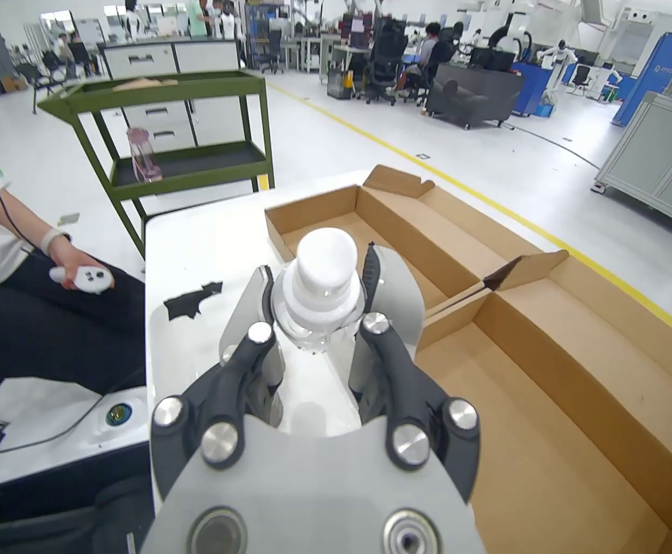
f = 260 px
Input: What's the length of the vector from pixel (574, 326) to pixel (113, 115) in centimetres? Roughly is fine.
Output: 416 centimetres
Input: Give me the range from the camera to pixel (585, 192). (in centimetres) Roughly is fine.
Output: 195 centimetres
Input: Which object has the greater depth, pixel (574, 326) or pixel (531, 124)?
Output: Pixel (531, 124)
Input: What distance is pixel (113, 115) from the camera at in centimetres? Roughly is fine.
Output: 261 centimetres
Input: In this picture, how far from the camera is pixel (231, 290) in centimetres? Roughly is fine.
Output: 42 centimetres
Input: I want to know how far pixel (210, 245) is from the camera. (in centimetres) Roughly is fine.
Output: 49 centimetres
